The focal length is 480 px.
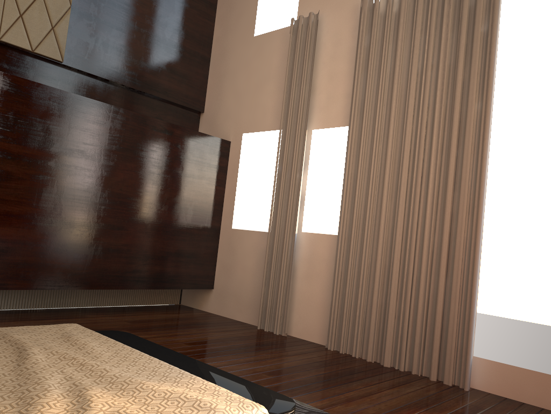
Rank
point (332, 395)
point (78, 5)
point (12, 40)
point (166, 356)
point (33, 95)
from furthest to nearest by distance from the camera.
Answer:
point (78, 5) → point (12, 40) → point (33, 95) → point (332, 395) → point (166, 356)

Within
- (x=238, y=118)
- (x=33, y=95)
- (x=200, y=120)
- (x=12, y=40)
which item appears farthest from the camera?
(x=200, y=120)

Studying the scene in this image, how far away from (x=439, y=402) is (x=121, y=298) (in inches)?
144

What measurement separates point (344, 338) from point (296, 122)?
2234 mm

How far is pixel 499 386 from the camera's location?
3466 millimetres

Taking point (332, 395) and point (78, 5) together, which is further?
point (78, 5)

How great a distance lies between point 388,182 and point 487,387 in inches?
69.8

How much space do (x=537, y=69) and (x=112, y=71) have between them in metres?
4.23

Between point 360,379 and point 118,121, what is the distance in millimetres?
3249

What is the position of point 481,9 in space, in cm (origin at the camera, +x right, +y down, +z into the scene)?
(164, -157, 379)

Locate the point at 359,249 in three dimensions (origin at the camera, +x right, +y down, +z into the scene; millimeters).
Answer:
(760, 384, 4335)

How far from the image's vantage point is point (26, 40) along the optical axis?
4568 mm

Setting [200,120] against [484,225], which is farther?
[200,120]

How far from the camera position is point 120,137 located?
472cm

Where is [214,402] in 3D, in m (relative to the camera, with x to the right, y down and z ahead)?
(-0.20, 0.64, 1.57)

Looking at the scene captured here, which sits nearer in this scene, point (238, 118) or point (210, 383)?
point (210, 383)

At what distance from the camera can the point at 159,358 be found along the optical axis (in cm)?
225

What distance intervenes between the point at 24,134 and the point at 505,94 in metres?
4.24

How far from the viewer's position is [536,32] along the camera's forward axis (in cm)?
419

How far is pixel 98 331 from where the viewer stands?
2.65 m

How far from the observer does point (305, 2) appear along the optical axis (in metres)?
5.25

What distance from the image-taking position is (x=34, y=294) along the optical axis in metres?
4.73

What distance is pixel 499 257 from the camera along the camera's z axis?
417 centimetres
